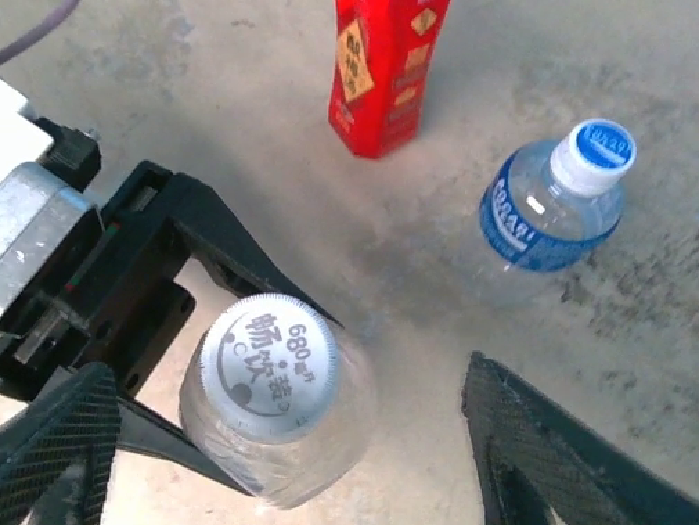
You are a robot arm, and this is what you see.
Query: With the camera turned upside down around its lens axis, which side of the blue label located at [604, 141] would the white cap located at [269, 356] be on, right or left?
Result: right
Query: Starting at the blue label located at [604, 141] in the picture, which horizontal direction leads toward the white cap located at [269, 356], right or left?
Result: left
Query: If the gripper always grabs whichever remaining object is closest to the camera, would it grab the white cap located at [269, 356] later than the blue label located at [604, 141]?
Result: no
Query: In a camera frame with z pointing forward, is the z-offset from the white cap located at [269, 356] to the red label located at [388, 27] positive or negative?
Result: positive
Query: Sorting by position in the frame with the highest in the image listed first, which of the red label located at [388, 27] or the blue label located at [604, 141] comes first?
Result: the red label
